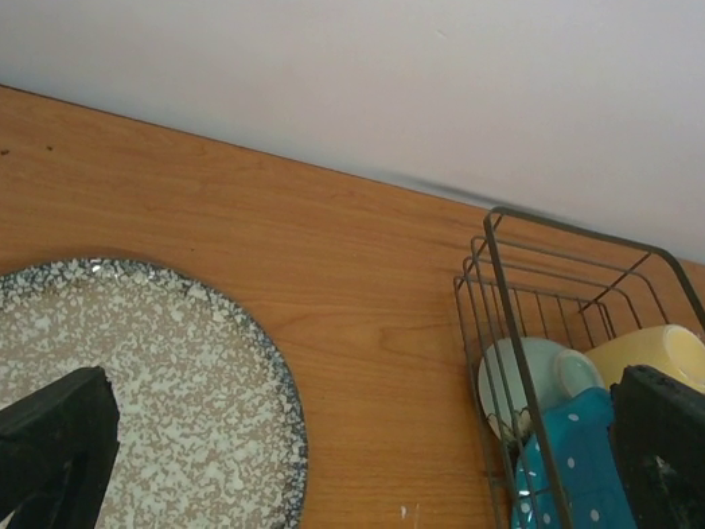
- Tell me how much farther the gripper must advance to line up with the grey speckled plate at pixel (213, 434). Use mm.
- 194 mm
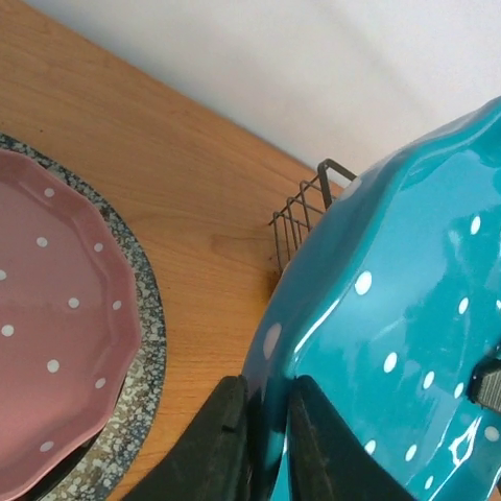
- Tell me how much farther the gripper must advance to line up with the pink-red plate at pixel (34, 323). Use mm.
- 124 mm
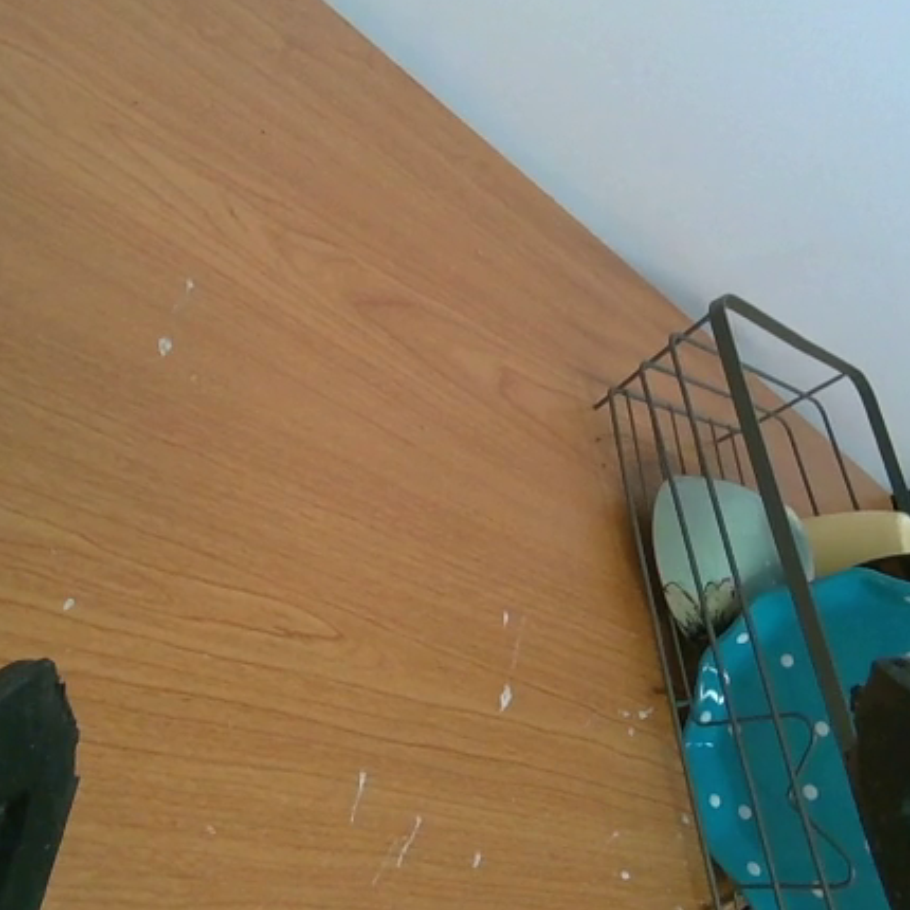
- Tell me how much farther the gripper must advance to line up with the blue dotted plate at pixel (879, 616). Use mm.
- 276 mm
